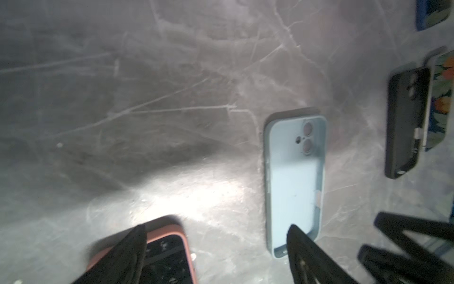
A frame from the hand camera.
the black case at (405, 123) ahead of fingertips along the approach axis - 15.8 centimetres
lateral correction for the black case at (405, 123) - right
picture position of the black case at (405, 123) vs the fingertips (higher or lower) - higher
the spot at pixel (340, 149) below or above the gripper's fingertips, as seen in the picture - above
